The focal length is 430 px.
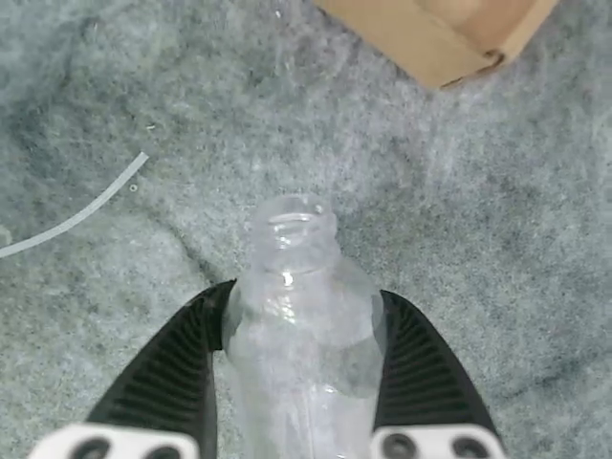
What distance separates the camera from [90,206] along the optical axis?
0.545ft

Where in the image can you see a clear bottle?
(300, 324)

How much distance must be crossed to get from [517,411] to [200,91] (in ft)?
0.621

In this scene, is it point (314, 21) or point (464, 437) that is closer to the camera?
point (464, 437)

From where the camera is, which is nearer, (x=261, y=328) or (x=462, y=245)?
(x=261, y=328)

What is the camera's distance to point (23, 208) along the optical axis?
0.543 ft

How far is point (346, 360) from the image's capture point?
0.117m

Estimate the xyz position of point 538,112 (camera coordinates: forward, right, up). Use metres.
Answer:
(0.167, 0.086, 0.046)

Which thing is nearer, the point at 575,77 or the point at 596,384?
the point at 575,77

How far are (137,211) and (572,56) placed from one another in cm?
17.6

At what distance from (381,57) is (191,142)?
0.077 metres

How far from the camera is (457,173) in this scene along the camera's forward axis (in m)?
0.171

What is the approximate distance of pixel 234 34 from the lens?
0.513 ft

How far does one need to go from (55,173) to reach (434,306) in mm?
159

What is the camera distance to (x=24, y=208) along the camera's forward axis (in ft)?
0.543

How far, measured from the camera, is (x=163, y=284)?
0.173 metres

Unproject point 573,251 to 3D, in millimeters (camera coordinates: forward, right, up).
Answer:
(179, 107, -8)

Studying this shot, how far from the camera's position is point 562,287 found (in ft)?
0.596
